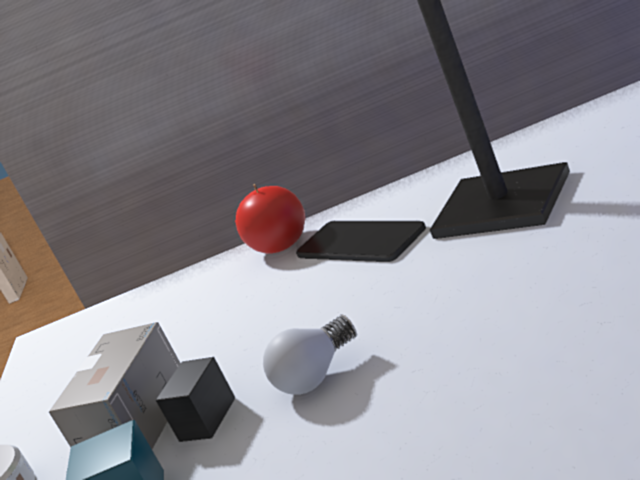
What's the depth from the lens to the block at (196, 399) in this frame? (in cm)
The camera's distance to the block at (196, 399) comes out to 89.9 centimeters.
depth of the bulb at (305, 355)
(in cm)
Looking through the camera, the bulb at (305, 355) is about 88.4 centimeters away.
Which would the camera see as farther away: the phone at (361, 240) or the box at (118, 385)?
For the phone at (361, 240) versus the box at (118, 385), the deeper object is the phone.
